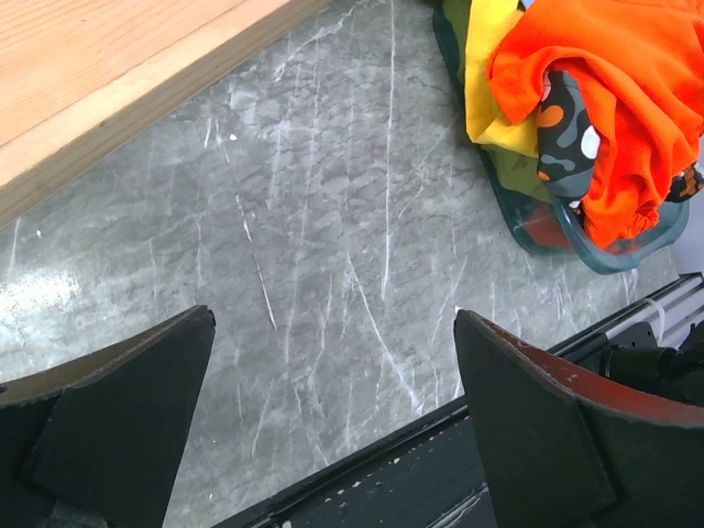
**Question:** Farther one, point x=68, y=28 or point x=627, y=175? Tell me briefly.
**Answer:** Comparing point x=627, y=175 and point x=68, y=28, the more distant object is point x=627, y=175.

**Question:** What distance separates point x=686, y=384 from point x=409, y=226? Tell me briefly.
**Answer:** distance from point x=686, y=384 to point x=409, y=226 is roughly 28.5 cm

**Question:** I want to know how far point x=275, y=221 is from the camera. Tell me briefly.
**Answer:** Point x=275, y=221 appears at a camera distance of 32.9 cm.

